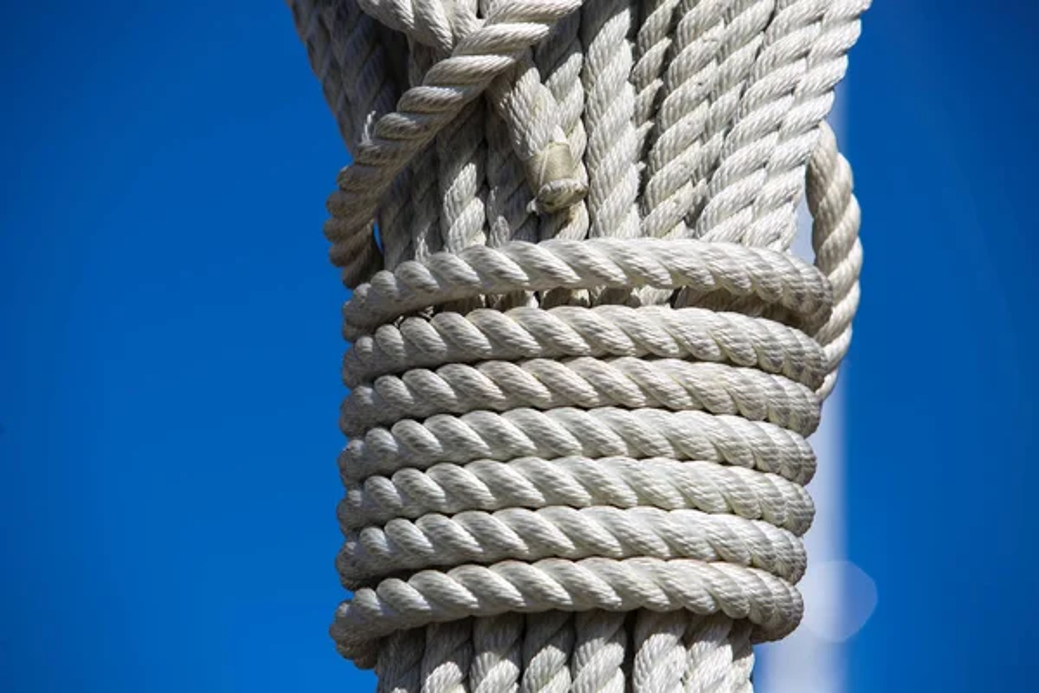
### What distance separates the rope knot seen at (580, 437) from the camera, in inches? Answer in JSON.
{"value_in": 22.9}

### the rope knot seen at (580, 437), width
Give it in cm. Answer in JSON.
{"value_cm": 11.8}

